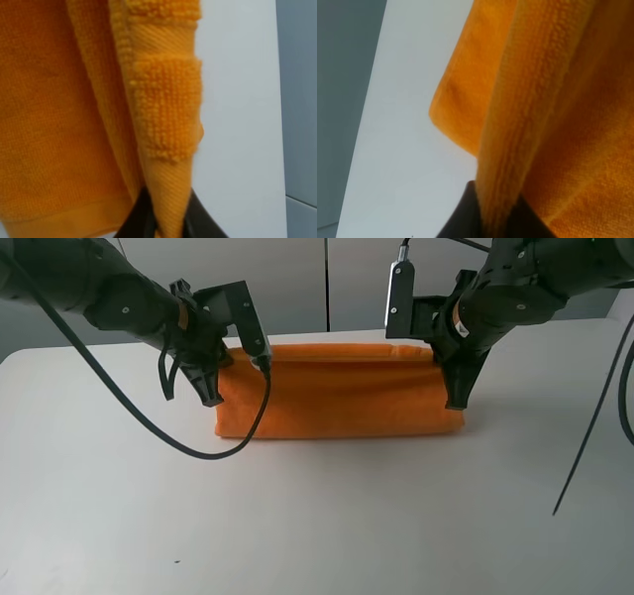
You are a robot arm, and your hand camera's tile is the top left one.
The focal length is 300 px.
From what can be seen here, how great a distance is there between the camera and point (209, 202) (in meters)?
0.30

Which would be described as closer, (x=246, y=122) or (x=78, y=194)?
(x=78, y=194)

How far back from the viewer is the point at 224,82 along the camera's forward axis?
0.26 metres

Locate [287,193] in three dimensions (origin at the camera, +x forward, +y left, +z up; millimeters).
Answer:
(455, -191, -109)

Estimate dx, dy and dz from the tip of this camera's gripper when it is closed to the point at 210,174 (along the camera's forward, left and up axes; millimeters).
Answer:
(169, -46, -22)

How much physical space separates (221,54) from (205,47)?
0.064 ft

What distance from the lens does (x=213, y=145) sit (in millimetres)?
276

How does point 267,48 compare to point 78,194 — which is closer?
point 78,194

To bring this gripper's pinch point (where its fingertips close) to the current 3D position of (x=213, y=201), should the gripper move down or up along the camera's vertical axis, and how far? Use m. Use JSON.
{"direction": "down", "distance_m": 0.052}

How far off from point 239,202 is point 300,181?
0.15 metres

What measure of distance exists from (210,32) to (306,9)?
0.587 ft

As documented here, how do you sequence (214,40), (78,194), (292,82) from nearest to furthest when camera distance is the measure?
(78,194) → (214,40) → (292,82)

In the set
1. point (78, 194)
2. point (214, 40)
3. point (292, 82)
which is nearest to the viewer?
point (78, 194)

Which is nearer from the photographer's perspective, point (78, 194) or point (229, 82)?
point (78, 194)

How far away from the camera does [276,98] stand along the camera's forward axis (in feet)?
1.00

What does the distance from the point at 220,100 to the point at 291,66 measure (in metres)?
0.17

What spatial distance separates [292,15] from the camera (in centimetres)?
36.0

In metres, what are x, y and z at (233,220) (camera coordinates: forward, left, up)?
(0.334, -0.082, -0.110)

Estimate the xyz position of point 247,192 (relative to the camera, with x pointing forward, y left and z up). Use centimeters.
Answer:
(32.9, -9.5, -7.9)

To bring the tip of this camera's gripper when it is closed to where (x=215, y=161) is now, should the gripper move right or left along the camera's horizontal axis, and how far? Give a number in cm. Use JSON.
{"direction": "right", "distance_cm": 5.1}

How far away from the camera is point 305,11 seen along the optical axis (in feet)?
1.14

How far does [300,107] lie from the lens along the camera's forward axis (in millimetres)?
393

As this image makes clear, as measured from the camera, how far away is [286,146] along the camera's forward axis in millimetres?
428

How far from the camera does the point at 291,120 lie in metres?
0.41

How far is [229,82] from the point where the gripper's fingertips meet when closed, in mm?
165

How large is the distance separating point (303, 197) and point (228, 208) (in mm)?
176

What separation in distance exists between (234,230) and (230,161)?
0.09 metres
